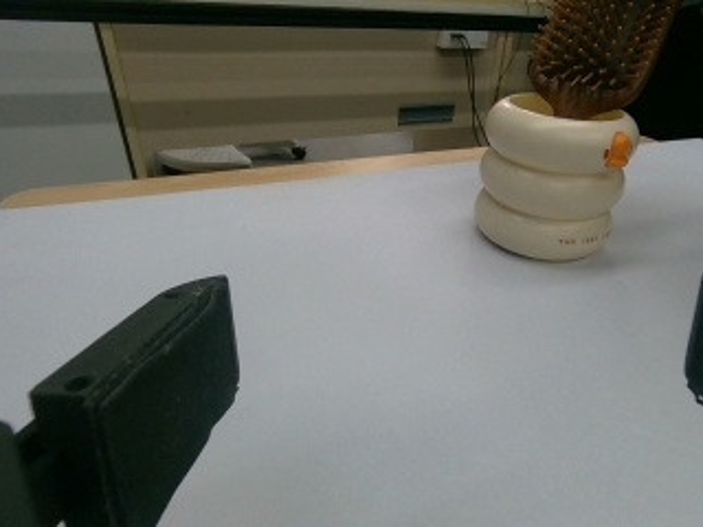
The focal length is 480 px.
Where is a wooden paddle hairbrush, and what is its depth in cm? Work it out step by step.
Pixel: (600, 38)
Edges: (532, 59), (655, 59)
Apparent size = 655 - 532 = 123 px
Real size ~ 7.9 cm
Distance = focal length * real size / apparent size = 480 * 7.9 / 123 = 30.8 cm
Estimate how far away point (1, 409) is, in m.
0.20
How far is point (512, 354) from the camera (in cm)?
24.8
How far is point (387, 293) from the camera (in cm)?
28.9
